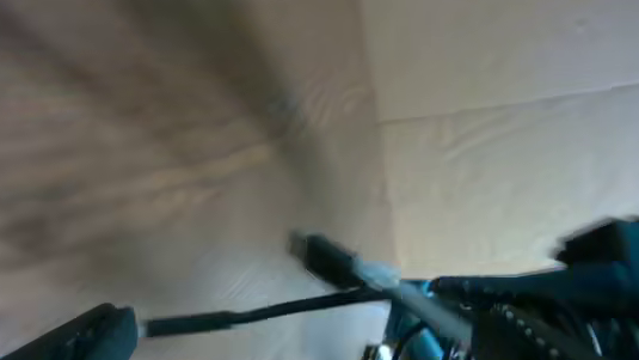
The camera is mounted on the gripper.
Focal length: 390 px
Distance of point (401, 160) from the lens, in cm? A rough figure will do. 92 centimetres
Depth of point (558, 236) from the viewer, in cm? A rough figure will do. 86 centimetres
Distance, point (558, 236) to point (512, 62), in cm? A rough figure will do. 39 centimetres
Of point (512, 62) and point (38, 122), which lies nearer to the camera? point (38, 122)
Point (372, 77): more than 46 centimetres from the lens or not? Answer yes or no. yes
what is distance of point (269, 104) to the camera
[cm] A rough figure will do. 41 centimetres
